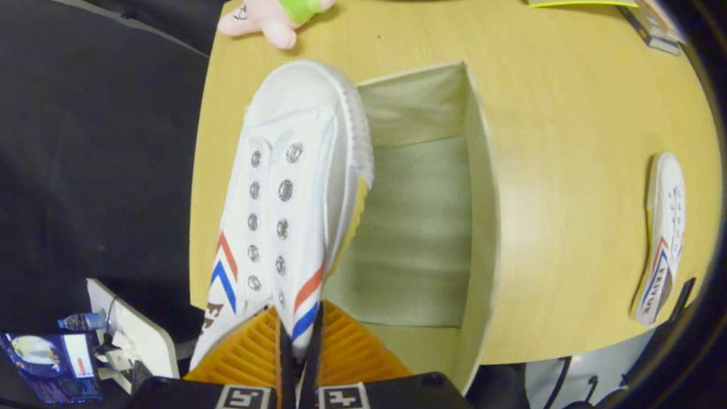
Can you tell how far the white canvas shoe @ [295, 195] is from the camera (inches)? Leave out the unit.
4.7
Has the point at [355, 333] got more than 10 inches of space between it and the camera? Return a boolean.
false
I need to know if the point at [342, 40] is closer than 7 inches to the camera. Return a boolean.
false
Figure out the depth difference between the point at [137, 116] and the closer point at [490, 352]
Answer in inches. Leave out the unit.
13.8
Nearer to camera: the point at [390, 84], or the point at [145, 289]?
point at [390, 84]
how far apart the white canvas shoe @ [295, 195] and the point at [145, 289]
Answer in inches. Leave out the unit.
43.4
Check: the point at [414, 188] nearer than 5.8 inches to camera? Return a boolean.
false
